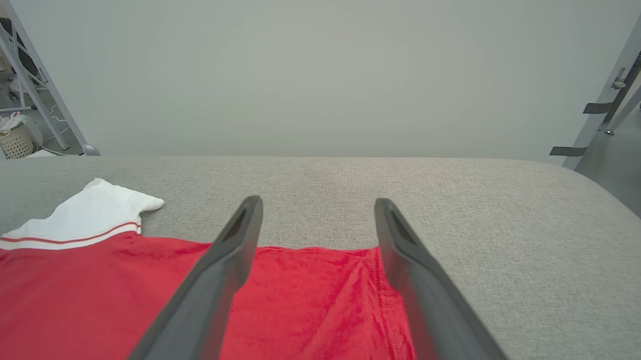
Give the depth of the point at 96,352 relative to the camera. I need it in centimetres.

18.5 centimeters

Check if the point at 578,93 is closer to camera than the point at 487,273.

Nope

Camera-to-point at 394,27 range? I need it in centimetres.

44.3 centimeters

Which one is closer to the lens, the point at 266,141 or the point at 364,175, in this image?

The point at 364,175

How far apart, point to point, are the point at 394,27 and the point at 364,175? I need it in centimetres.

25.4 centimeters

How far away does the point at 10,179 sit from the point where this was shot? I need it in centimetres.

38.0 centimeters

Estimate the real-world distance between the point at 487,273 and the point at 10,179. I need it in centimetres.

62.0 centimeters

